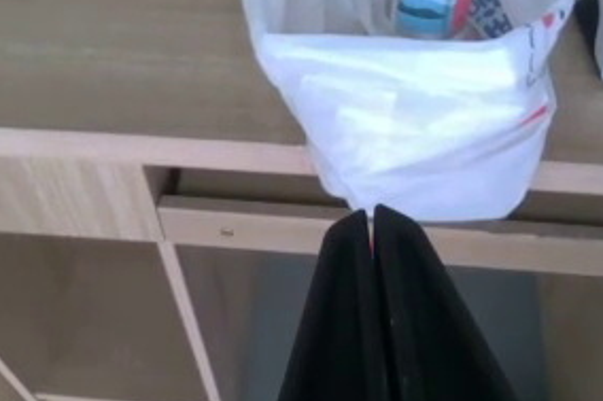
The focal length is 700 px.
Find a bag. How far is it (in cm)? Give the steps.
Pixel: (412, 102)
Edges: (253, 44), (550, 44)
Apparent span = 550 - 253 = 297 px
Real span ≈ 16.1 cm
Depth = focal length × real span / apparent span = 700 × 16.1 / 297 = 37.9 cm
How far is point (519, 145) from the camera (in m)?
0.391
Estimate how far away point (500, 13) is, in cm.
45.3
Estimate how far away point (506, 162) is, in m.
0.394
